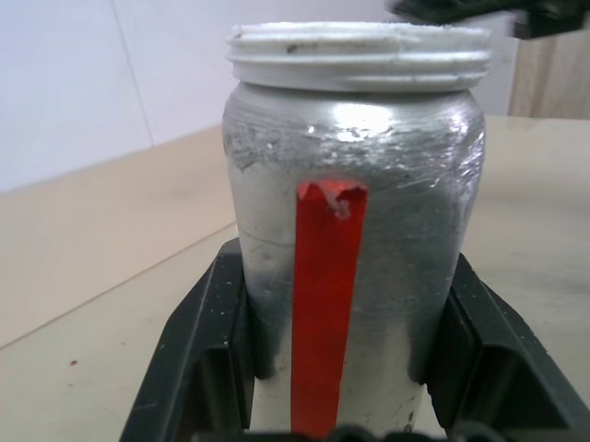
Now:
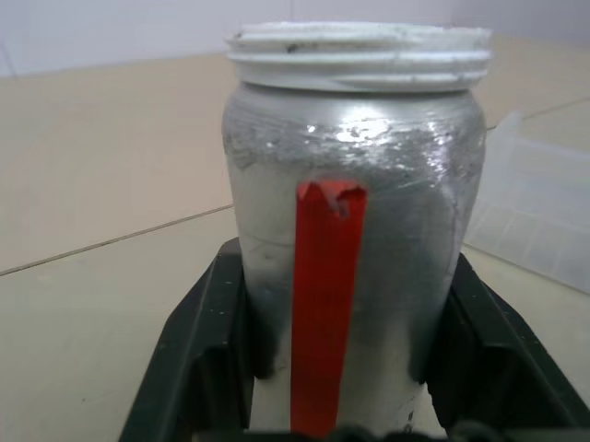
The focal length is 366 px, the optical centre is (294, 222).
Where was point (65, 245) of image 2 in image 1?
out of view
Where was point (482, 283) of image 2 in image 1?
on the gripper
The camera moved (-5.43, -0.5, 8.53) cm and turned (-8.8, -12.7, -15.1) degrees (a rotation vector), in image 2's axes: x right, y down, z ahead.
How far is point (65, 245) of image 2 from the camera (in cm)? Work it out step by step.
Match in image 1: out of view, so can't triangulate
Depth ≈ 19.0 cm
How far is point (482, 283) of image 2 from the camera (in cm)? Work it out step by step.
Match in image 1: it moves with the camera, so can't triangulate
Depth ≈ 7.0 cm
